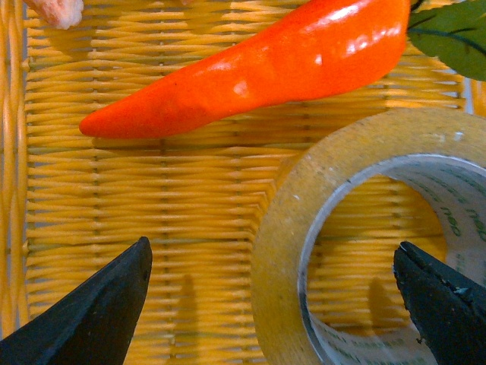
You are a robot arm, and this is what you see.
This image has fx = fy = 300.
Which is closer to the end-of-arm tool, the orange toy carrot at pixel (x=331, y=47) or the green leaf at pixel (x=449, y=32)?
Answer:
orange toy carrot
